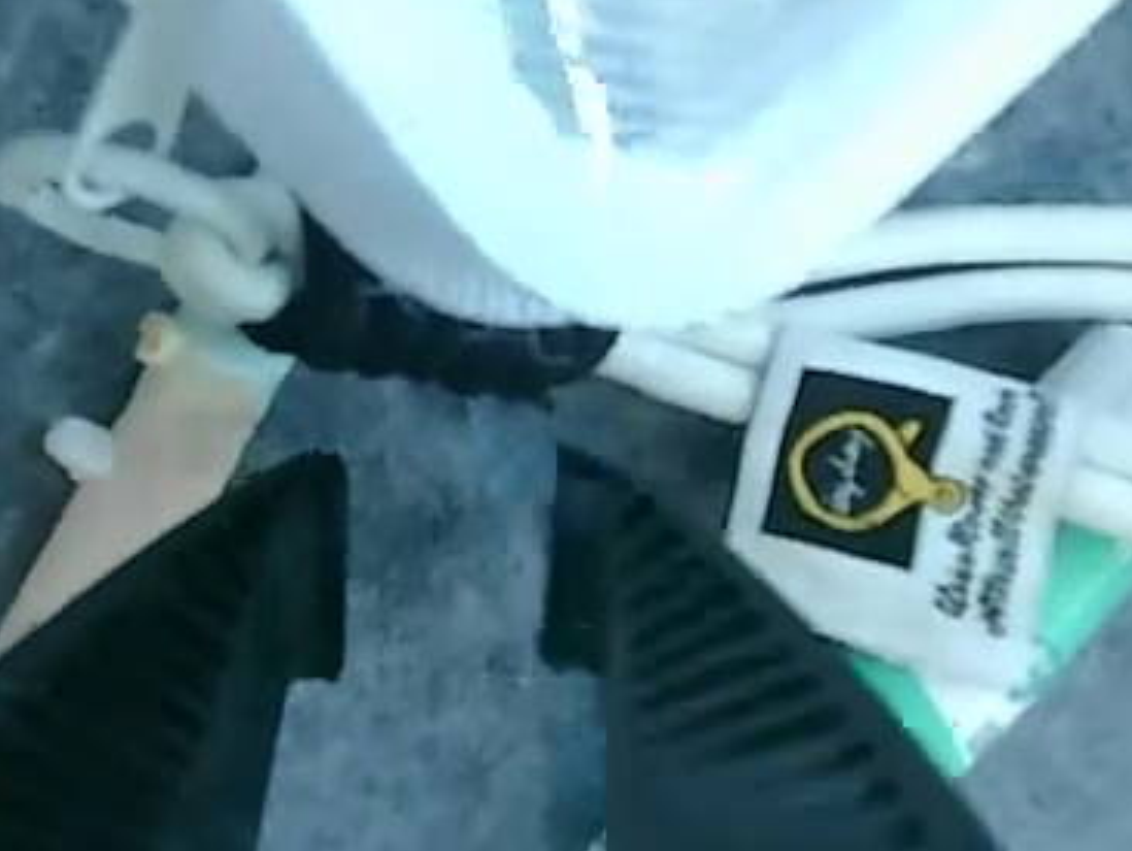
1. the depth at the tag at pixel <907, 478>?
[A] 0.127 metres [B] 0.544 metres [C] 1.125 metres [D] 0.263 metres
[A] 0.127 metres
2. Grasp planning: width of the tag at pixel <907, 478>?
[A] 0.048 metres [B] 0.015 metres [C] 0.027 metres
[C] 0.027 metres
